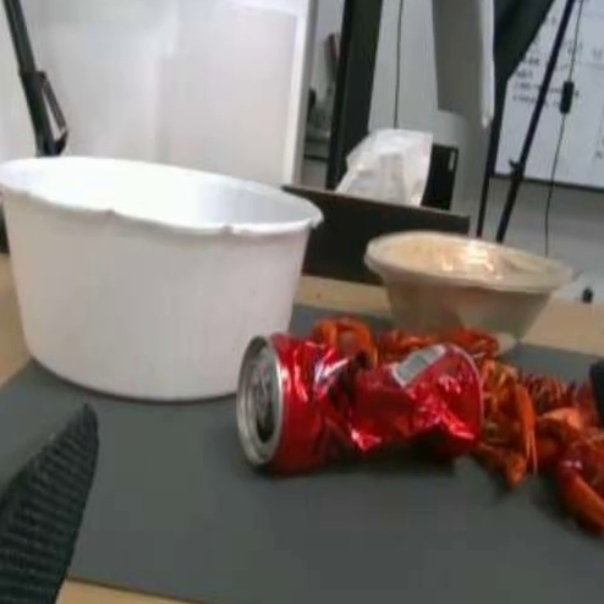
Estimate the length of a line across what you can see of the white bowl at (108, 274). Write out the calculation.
Actual span ~ 17.6 cm
Edges: (10, 258), (291, 305)
Span in the image = sqrt((291 - 10)**2 + (305 - 258)**2) = 285 px
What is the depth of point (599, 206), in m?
2.660
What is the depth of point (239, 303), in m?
0.357
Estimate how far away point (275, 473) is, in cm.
31.0
